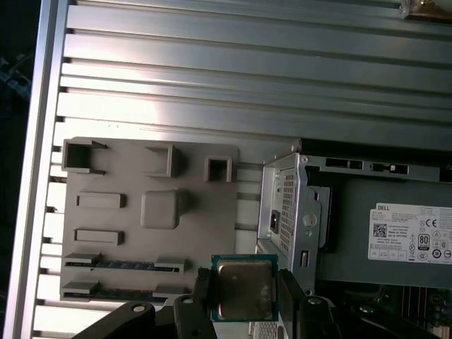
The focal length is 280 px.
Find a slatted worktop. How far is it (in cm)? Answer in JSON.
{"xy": [247, 70], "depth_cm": 37.3}
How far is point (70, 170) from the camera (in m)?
0.320
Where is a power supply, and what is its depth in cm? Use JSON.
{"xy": [395, 240], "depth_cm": 20.8}
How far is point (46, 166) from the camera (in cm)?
36.4
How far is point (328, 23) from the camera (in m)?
0.377
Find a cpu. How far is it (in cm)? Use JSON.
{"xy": [244, 288], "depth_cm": 15.3}
